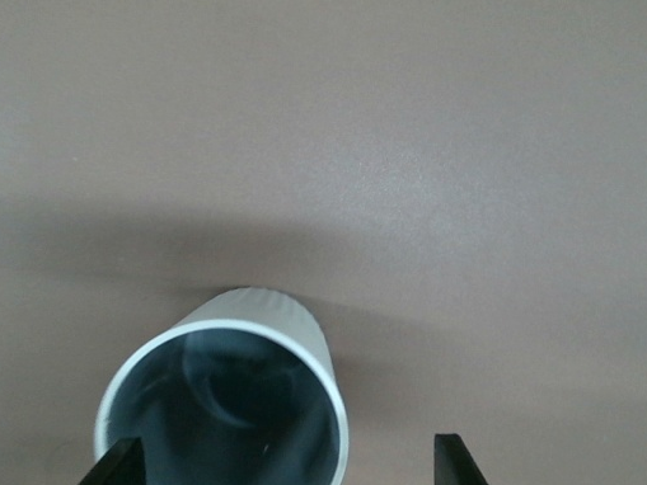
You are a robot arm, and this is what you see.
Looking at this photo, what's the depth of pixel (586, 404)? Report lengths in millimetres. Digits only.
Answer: 249
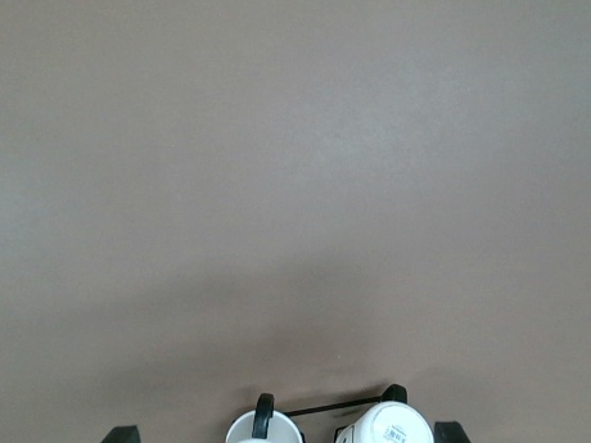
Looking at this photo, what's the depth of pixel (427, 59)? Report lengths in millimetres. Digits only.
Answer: 616
